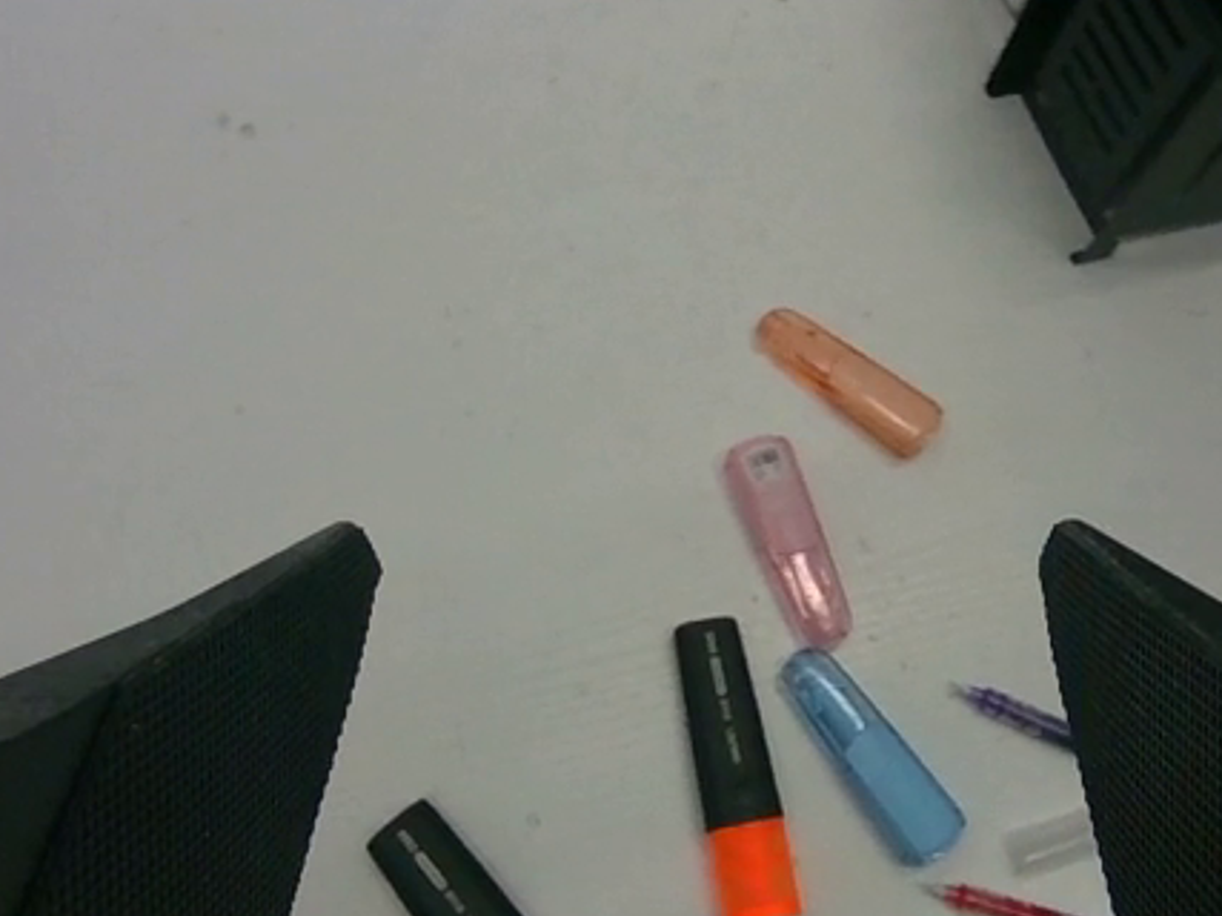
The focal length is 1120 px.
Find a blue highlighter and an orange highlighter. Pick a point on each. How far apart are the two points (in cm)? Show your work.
Blue highlighter: pixel (900, 794), depth ≈ 39.0 cm
Orange highlighter: pixel (742, 808), depth ≈ 37.7 cm
Gap across the image ≈ 5.5 cm
Depth gap = 39.0 − 37.7 = 1.3 cm
Distance = √(gap across the image² + depth gap²) = √(5.5² + 1.3²) = 5.7 cm
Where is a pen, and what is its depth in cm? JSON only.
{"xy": [1014, 914], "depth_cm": 38.7}
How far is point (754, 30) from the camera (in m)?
0.55
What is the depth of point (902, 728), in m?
0.41
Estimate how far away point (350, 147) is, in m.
0.48
